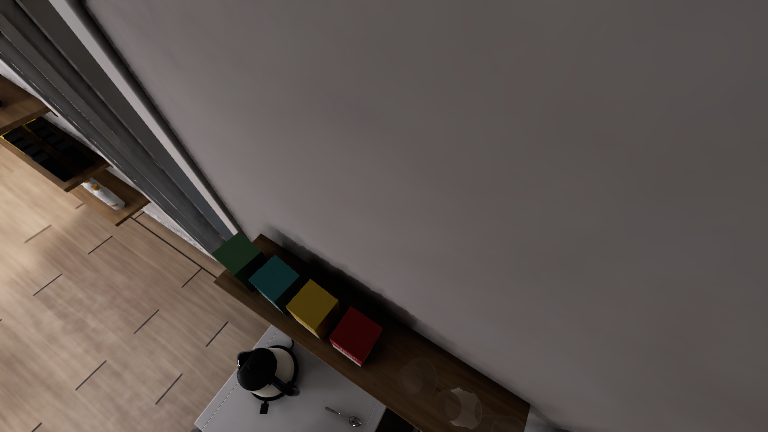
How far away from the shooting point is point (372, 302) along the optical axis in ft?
2.19

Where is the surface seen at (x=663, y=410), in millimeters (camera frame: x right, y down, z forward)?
(330, 230, 331)

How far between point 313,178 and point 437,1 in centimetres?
25.8

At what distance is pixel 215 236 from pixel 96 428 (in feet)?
3.92

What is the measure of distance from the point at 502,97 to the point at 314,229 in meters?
0.41

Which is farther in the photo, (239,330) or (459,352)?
(239,330)

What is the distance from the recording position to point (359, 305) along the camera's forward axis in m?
0.67

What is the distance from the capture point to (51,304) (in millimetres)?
1875

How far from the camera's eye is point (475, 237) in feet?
0.92

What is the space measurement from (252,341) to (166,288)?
754 mm

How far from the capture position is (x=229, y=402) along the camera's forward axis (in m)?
1.00

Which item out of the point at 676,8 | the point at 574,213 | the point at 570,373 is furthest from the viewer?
the point at 570,373

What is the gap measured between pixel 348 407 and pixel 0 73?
6.072ft

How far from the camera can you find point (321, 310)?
21.43 inches

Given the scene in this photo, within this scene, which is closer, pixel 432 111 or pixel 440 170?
pixel 432 111

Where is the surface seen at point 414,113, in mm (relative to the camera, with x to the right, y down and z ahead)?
(23, -76, 209)

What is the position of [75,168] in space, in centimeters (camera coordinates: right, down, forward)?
(-138.0, -21.2, 125.4)

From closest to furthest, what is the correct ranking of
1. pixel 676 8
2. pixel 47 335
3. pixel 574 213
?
pixel 676 8
pixel 574 213
pixel 47 335

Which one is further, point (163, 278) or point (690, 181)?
point (163, 278)

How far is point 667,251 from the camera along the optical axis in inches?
7.22

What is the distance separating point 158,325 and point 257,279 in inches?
74.61

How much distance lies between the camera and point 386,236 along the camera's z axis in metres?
0.38

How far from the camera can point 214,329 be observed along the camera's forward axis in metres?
1.88
